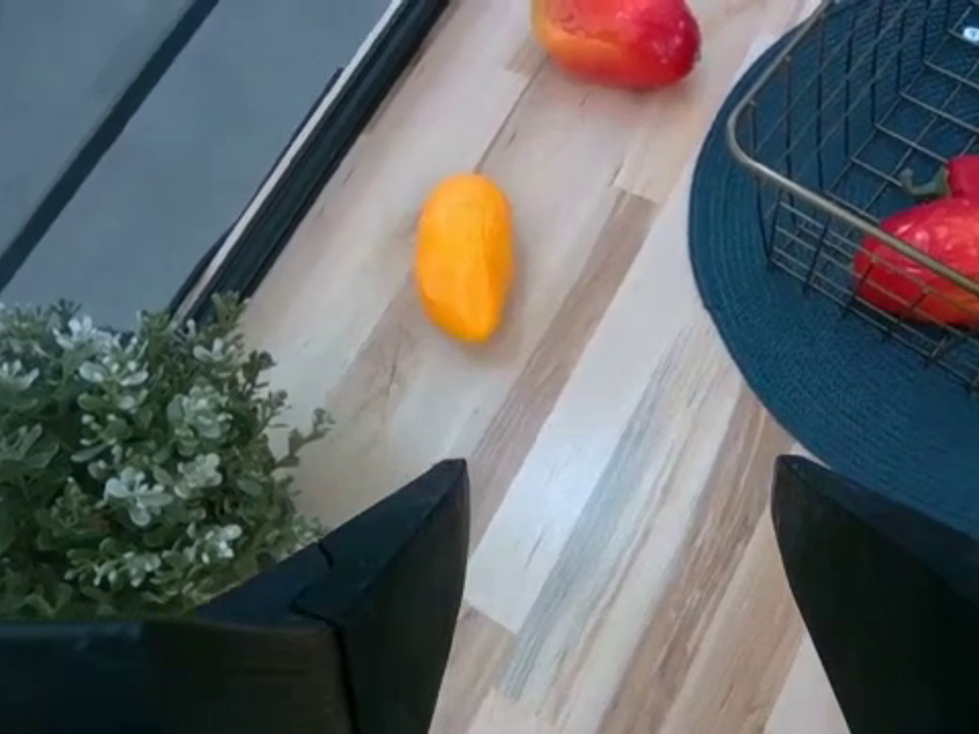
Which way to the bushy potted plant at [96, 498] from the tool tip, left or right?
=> left
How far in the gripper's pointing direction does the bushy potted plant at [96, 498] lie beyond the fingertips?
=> 10.5 cm
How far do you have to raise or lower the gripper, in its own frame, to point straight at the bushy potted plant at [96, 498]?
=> 6.5 cm down
